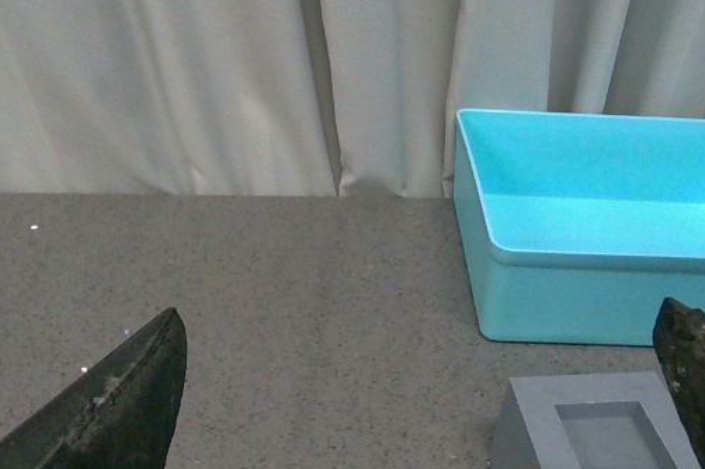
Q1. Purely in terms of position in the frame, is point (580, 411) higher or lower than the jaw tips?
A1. lower

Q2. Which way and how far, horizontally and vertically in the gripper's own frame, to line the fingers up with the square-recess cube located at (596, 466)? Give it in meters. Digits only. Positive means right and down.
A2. [+0.114, +0.192]

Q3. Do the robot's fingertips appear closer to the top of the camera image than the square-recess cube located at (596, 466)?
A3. yes

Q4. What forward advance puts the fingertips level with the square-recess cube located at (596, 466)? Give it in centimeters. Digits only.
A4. 10.9

